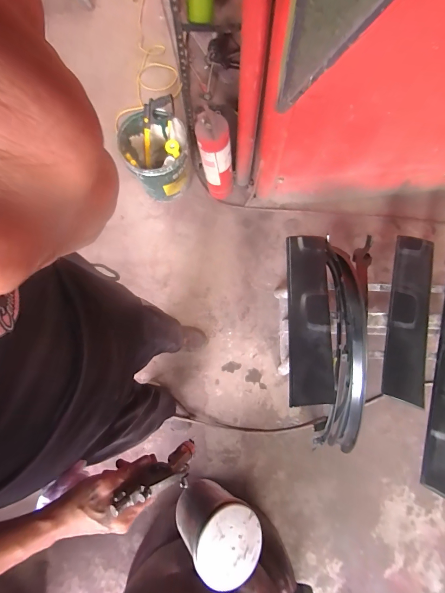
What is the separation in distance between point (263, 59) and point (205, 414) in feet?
4.35

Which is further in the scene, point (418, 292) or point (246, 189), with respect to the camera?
point (246, 189)

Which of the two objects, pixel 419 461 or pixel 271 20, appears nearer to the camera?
pixel 271 20

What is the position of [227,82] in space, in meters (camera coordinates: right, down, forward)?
(0.022, -0.902, 1.188)

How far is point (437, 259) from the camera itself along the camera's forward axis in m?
1.39

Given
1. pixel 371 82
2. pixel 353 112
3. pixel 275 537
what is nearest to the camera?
pixel 371 82

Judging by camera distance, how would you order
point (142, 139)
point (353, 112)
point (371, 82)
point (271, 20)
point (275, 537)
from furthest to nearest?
1. point (142, 139)
2. point (275, 537)
3. point (353, 112)
4. point (371, 82)
5. point (271, 20)

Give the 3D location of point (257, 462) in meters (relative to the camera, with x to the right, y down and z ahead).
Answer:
(0.146, 0.702, 1.187)

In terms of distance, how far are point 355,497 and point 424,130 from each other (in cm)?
144.5

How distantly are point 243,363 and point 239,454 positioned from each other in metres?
0.38

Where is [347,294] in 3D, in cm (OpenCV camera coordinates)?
(42.7, -0.8, 96.5)

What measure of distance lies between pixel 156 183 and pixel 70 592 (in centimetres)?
167.8

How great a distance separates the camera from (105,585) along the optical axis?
107.8cm

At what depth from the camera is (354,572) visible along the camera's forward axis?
1.11 meters

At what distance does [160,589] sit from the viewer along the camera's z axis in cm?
77.1

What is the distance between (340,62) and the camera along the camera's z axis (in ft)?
2.57

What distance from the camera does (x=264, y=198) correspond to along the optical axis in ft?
4.53

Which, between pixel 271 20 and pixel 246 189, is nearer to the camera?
pixel 271 20

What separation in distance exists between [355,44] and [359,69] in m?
0.09

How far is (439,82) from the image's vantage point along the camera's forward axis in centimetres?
88.6

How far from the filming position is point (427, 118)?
3.329ft

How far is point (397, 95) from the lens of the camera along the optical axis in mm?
920

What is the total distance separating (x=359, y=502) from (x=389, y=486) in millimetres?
169
